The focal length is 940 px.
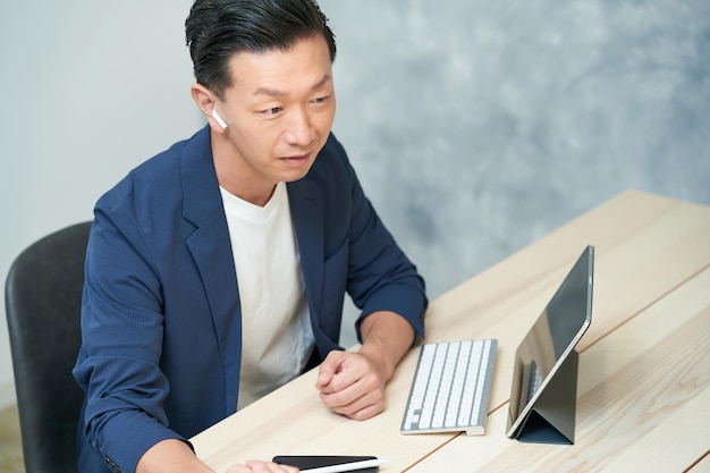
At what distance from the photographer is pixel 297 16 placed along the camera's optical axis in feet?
4.92

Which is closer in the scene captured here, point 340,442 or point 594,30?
point 340,442

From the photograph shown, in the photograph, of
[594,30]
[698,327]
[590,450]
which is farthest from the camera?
[594,30]

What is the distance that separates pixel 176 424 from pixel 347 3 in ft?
5.85

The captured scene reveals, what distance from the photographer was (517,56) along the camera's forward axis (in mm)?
2732

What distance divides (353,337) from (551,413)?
212 cm

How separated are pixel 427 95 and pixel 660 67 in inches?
30.1

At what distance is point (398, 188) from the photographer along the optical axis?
316 centimetres

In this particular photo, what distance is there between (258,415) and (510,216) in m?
1.63

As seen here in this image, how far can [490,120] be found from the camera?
9.39 feet

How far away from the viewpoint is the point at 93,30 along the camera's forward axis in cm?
303

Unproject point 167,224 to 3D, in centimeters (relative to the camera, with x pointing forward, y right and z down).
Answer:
(157, -31, -2)

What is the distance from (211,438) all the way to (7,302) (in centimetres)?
48

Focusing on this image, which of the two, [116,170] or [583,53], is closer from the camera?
[583,53]

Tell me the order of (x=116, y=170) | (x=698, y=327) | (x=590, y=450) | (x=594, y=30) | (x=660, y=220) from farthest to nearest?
(x=116, y=170) → (x=594, y=30) → (x=660, y=220) → (x=698, y=327) → (x=590, y=450)

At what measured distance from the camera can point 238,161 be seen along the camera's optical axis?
165cm

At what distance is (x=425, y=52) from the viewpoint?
2.92 m

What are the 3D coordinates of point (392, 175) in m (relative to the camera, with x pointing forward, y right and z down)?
(3.16, 0.13, -0.21)

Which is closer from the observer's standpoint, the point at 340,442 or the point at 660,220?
the point at 340,442

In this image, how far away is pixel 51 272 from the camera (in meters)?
1.70

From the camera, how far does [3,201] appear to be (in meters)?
2.93

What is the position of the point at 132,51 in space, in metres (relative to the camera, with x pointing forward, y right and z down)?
(3.15, -0.75, -0.62)

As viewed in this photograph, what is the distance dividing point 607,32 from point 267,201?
4.13 feet
